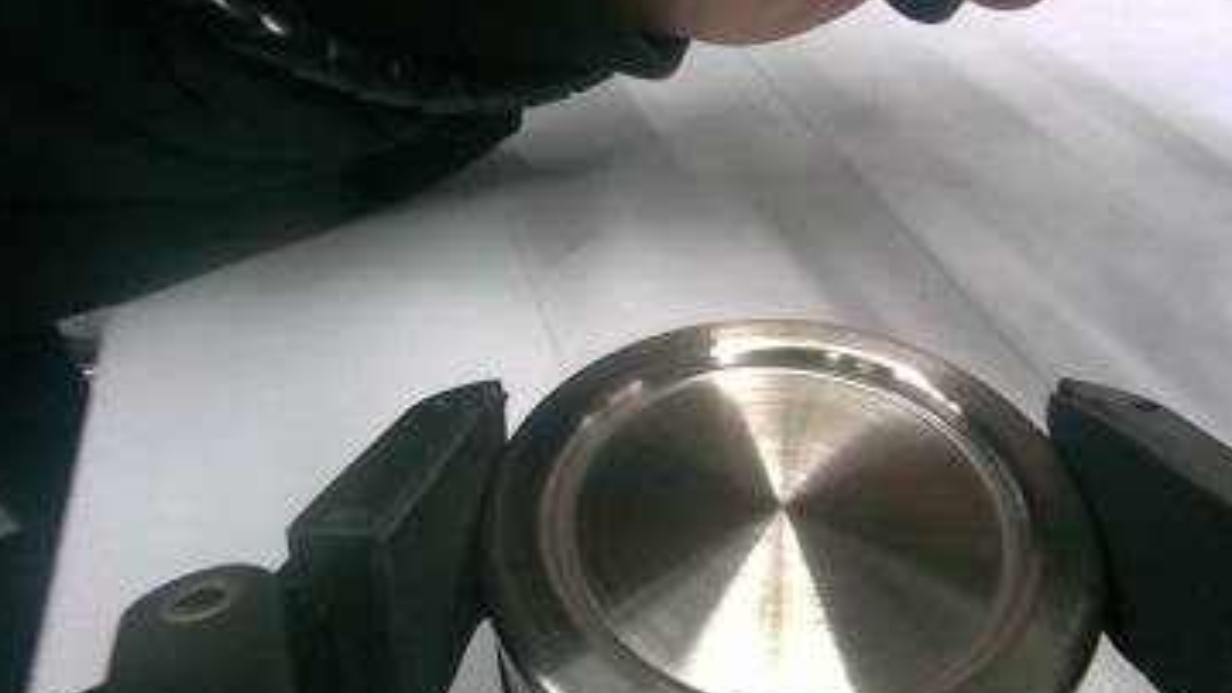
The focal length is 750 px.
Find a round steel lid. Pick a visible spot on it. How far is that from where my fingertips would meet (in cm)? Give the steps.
Where the fingertips would meet: pixel (768, 427), depth ≈ 11.2 cm
Round steel lid: pixel (794, 554), depth ≈ 7.8 cm
Forward = object depth − fingertip depth = 7.8 − 11.2 = -3.4 cm
Right of the fingertips ≈ 0.0 cm
Down from the fingertips ≈ 1.1 cm
Distance = √(forward² + right² + down²) = √((-3.4)² + 0.0² + 1.1²) = 3.6 cm
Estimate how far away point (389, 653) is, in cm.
6.5
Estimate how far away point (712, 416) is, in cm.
9.1
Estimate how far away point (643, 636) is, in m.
0.072
